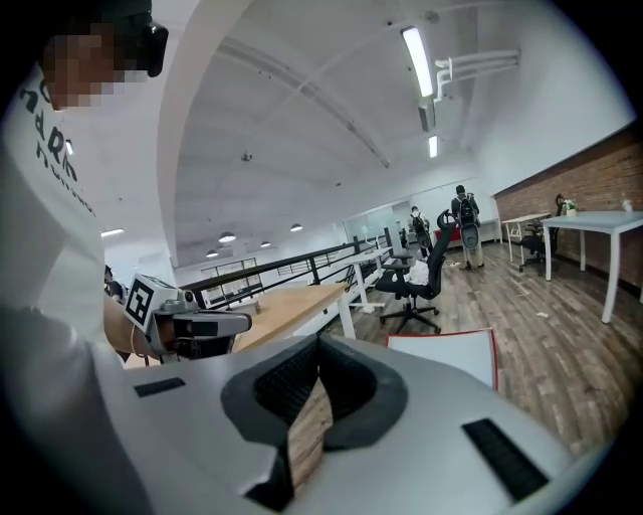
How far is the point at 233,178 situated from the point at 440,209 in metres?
6.169

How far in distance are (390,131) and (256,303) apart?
440.8cm

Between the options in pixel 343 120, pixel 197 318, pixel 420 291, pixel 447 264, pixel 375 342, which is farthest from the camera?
pixel 447 264

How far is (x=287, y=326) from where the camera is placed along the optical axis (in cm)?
58.0

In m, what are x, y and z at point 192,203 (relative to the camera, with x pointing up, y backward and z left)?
(1.640, -3.470, 3.694)

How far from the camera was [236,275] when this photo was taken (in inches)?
50.20

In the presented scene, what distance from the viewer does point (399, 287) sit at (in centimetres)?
123.4

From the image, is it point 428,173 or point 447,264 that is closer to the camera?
point 447,264

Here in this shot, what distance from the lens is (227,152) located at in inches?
96.71

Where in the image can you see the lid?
(447, 355)

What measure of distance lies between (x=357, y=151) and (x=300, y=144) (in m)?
1.616

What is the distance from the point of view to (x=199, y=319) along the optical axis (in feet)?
0.519

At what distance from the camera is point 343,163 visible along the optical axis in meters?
4.079

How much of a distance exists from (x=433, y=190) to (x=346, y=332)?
538.0 cm

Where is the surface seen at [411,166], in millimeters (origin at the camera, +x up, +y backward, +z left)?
(3195, -4238, -3079)

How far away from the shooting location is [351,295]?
104.29 inches

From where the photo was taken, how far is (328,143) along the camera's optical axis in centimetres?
310.3

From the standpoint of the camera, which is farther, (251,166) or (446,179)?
(446,179)
